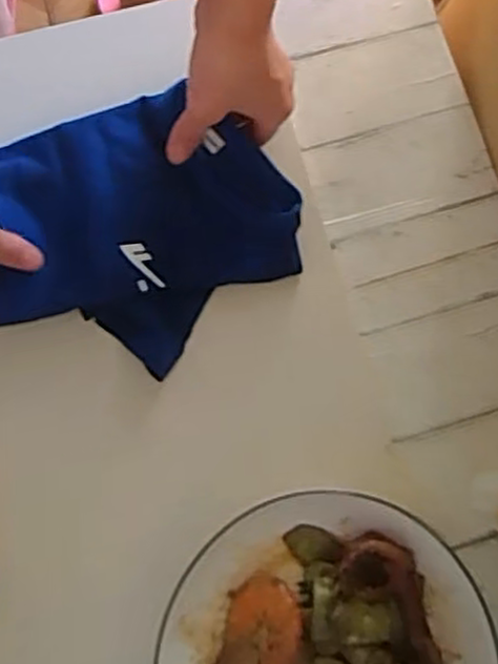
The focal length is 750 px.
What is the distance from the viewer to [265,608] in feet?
1.679

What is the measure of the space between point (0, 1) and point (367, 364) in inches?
29.61

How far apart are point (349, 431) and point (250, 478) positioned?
75 mm

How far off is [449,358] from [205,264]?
188 mm

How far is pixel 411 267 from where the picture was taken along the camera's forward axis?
0.559 metres

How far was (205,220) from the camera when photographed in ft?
1.733

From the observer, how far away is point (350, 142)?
572 mm

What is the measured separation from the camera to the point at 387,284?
21.98 inches

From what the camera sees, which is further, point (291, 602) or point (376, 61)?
point (376, 61)

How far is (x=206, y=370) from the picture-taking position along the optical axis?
0.531 metres

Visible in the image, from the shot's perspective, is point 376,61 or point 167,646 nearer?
point 167,646

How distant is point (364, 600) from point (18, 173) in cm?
36.0

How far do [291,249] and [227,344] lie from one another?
0.079 m

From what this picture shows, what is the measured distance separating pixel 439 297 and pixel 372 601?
0.202 meters

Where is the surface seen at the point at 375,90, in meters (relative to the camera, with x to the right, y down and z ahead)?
(0.101, -0.191, 0.568)

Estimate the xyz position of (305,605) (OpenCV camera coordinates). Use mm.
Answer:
(35, 161, 516)

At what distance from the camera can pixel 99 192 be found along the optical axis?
1.731 ft

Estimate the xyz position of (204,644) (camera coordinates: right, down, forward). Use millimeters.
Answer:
(-28, 186, 527)

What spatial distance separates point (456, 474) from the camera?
1.764 ft

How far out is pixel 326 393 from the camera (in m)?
0.545
